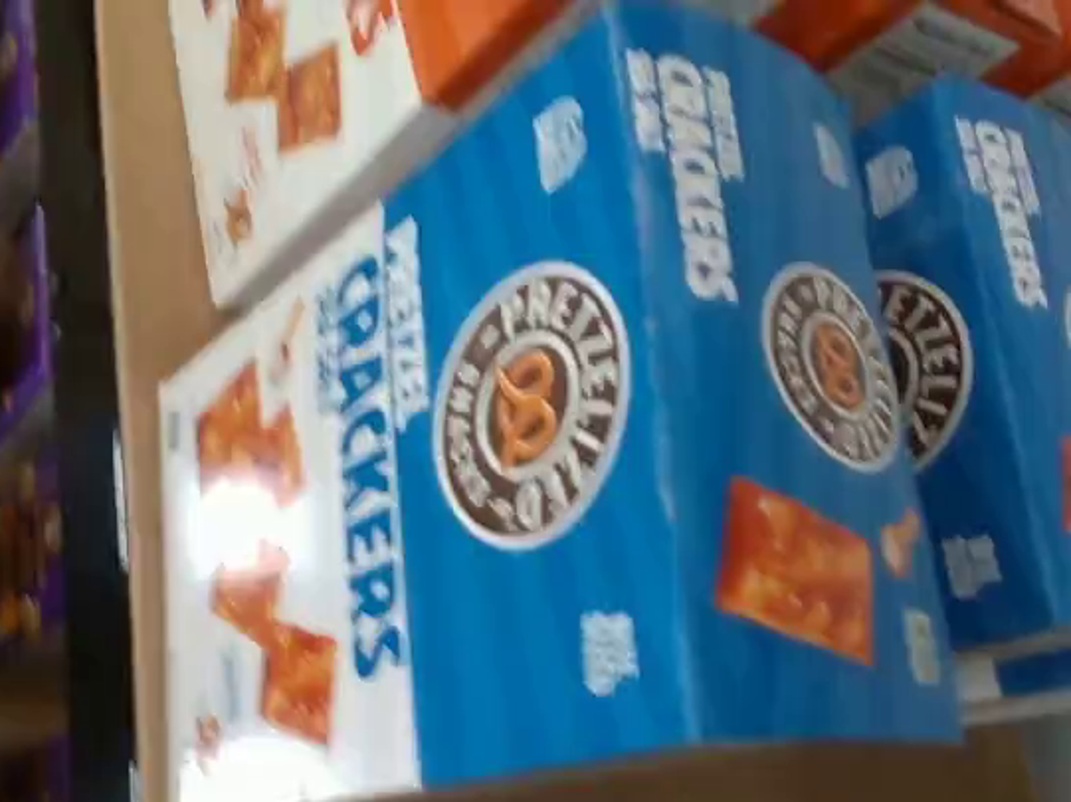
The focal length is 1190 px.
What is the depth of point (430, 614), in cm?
24.9
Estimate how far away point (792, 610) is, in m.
0.199
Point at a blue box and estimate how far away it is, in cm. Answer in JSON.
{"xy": [584, 367], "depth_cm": 22.2}
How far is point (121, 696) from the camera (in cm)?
37.8
